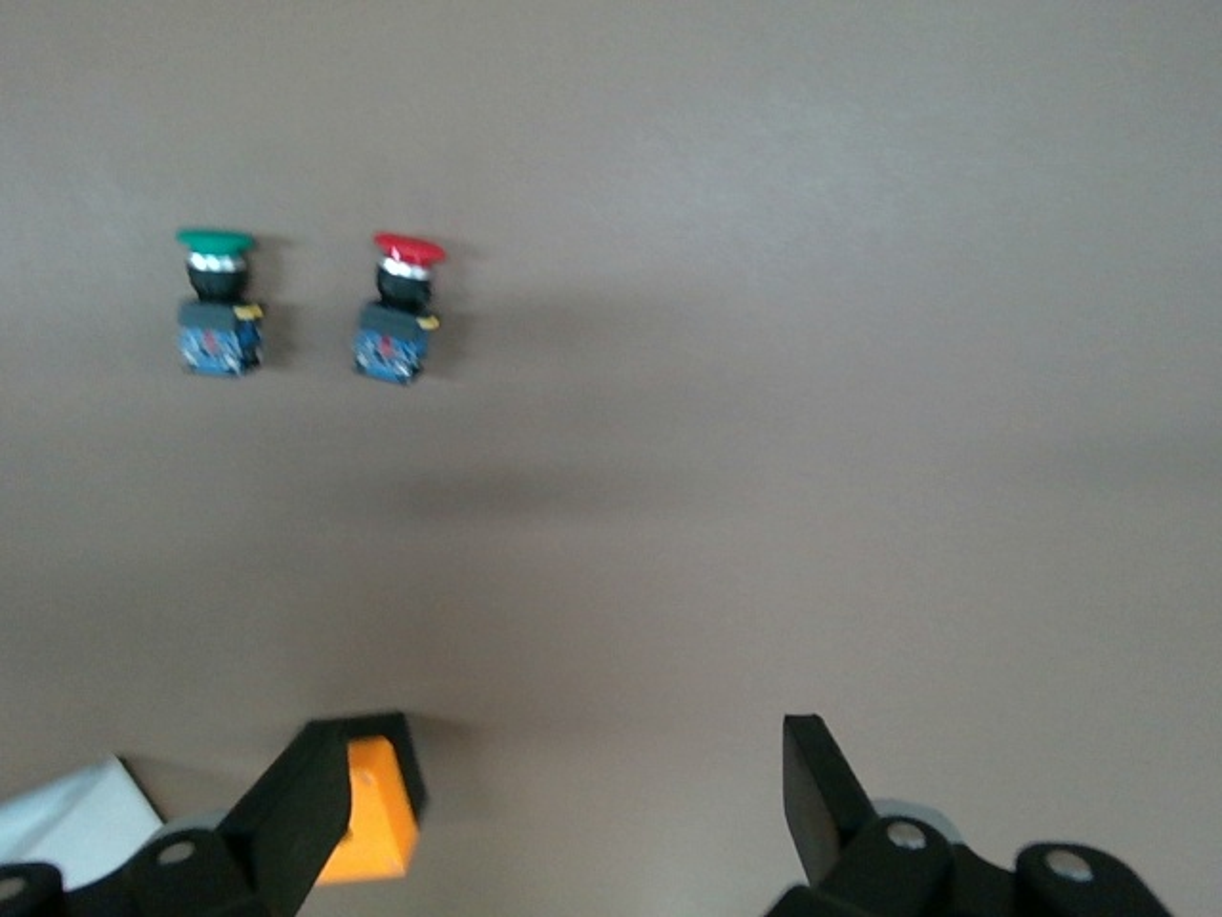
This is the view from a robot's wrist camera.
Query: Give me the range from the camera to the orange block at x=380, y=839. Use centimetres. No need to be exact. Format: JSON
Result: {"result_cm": 46}
